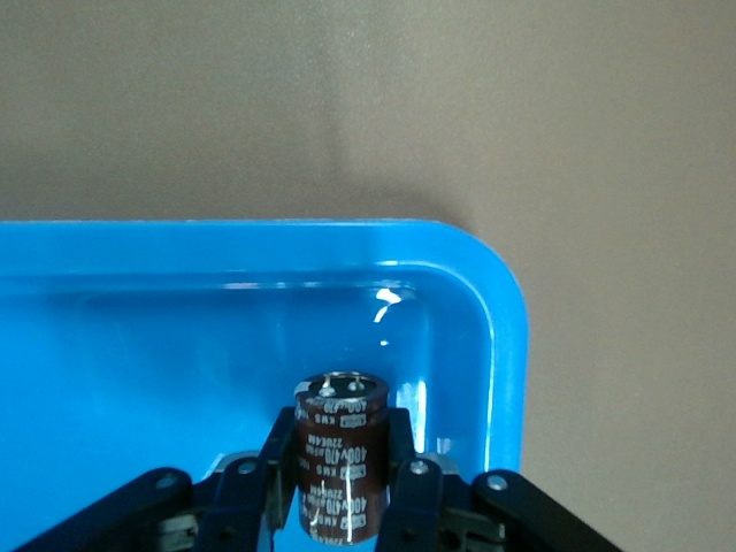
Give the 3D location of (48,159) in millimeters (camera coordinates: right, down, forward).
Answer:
(-103, -39, 141)

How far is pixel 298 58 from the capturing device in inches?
5.67

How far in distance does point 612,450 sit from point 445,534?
0.112 meters

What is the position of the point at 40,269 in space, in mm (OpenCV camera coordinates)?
(-86, -3, 114)

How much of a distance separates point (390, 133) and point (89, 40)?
98 mm

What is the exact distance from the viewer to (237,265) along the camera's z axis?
11.9 centimetres

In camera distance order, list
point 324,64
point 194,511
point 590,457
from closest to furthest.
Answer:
point 194,511 < point 324,64 < point 590,457

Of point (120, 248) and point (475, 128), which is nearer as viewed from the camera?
point (120, 248)

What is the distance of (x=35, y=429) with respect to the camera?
152mm

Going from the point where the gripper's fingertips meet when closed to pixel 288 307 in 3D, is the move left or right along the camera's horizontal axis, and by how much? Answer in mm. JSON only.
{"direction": "left", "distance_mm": 19}

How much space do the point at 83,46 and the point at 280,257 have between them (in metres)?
0.094

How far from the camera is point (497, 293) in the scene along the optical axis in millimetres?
130

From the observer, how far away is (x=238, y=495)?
10.3cm

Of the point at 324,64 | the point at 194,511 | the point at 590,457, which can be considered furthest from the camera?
the point at 590,457

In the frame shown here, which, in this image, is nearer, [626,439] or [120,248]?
[120,248]

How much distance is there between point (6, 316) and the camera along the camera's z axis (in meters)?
0.145

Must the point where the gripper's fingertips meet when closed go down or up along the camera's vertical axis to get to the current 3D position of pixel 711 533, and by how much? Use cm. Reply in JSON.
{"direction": "down", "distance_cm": 4.8}

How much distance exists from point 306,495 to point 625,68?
0.179m

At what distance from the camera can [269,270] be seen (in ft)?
0.393

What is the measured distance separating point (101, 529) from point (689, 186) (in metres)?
0.210

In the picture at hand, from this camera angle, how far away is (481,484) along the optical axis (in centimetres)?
10.9

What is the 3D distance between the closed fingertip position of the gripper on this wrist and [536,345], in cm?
8.3

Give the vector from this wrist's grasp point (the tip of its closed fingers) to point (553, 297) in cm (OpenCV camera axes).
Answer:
(7.9, -5.6, 0.4)

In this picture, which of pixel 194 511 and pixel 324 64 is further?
pixel 324 64

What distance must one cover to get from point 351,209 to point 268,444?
80 mm

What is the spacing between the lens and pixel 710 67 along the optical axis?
159mm

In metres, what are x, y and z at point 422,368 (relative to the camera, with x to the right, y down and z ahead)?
(0.019, 0.032, 0.165)
